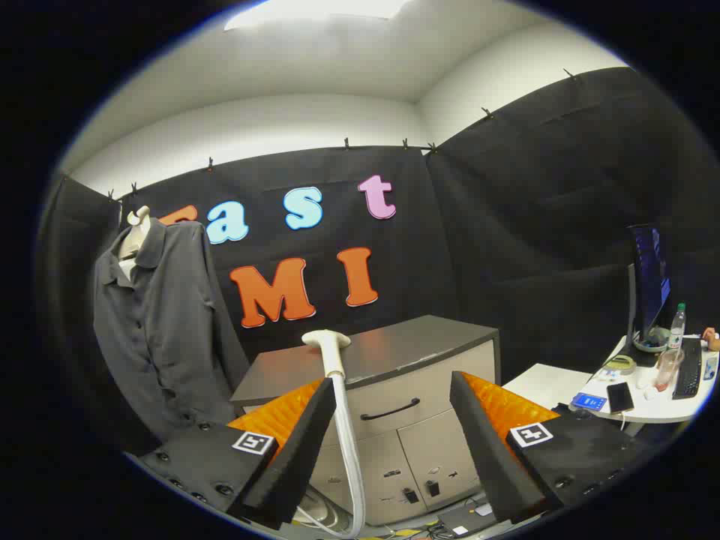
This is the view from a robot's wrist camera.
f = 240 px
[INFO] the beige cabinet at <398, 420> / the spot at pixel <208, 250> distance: 61.8 centimetres
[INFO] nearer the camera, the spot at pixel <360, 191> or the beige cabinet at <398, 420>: The beige cabinet at <398, 420>
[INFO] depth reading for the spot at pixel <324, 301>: 121.6 centimetres
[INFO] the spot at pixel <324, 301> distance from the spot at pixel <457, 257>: 80.1 centimetres
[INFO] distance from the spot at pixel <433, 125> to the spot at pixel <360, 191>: 95.5 centimetres
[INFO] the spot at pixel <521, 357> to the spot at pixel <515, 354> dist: 4.1 centimetres
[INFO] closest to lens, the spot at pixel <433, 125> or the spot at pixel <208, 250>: The spot at pixel <208, 250>
